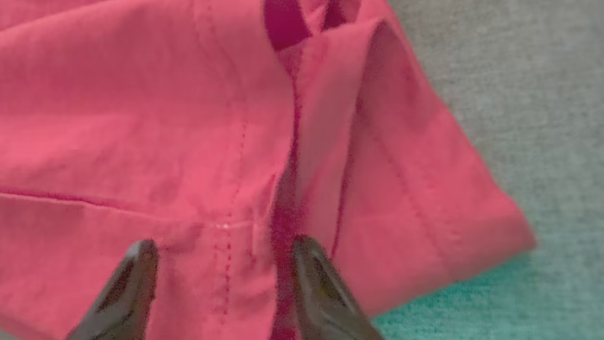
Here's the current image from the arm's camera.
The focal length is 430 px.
Input: Of the two, the surface at (x=7, y=110) and the surface at (x=230, y=286), which one is farther back? Reply in plain English.
Output: The surface at (x=7, y=110) is more distant.
Input: The surface at (x=117, y=336) or the surface at (x=313, y=46): which one is farther away from the camera? Reply in plain English.
Output: The surface at (x=313, y=46), by depth.
Input: Can you estimate how far the surface at (x=426, y=179) is from the surface at (x=313, y=46)? Reply in plain English.
Output: Somewhere around 42 millimeters.
Input: What's the as-the-crow-flies distance from the surface at (x=456, y=318) to the surface at (x=230, y=286)? Reply in plain English.
Output: ~50 millimeters
Input: What is the depth value of the surface at (x=426, y=179)? Reply in plain English.
Output: The depth is 108 millimeters.
